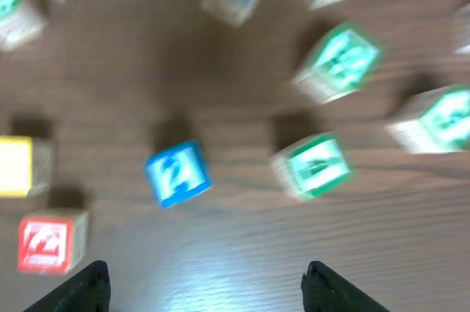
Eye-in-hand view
### How far is the blue-bordered cube at (175, 166) from where the picture was taken? (in cm)
17.8 centimetres

### Determine whether the blue-bordered cube at (175, 166) is narrower than 2.3 centimetres. Write 1 for yes and 0 for no.
0

### What's the distance between the yellow block at (3, 150) and the blue-bordered cube at (175, 166)? (in cm)
9.8 centimetres

### Give me the depth of the yellow block. (in cm)
17.3 centimetres

